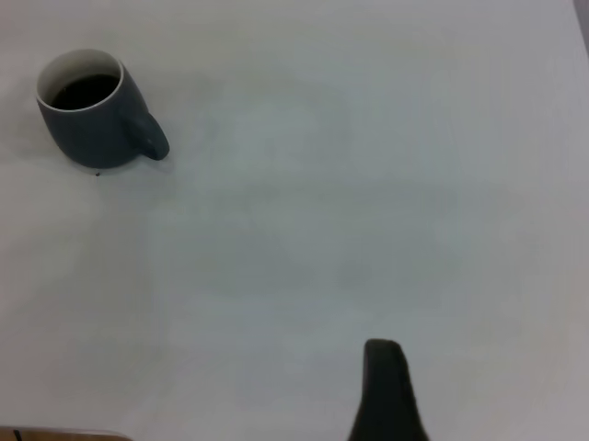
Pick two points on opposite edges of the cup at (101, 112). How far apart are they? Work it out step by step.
Actual size ≈ 9.5 cm
Edges: (54, 140), (139, 91)
Apparent size = sqrt((139 - 54)^2 + (140 - 91)^2) = 98 px
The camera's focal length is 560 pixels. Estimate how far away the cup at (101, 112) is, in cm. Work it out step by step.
Depth = focal length * actual size / apparent size = 560 * 9.5 / 98 = 54.3 cm
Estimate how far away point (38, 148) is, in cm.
58.2
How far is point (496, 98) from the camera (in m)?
0.611
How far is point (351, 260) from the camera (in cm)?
51.8
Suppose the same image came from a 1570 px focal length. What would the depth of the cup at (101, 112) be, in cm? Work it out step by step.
Depth = focal length * actual size / apparent size = 1570 * 9.5 / 98 = 152.2 cm
